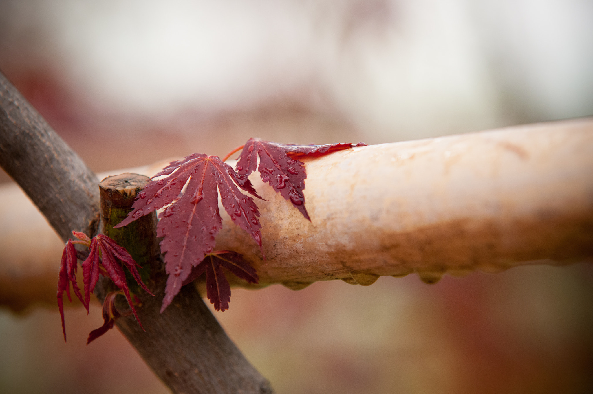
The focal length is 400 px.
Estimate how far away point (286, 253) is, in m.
0.143
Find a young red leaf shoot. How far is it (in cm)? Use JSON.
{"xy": [67, 278], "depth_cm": 13.1}
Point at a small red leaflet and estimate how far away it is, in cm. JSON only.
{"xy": [194, 212], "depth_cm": 12.7}
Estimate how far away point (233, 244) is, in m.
0.152
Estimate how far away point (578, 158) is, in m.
0.106
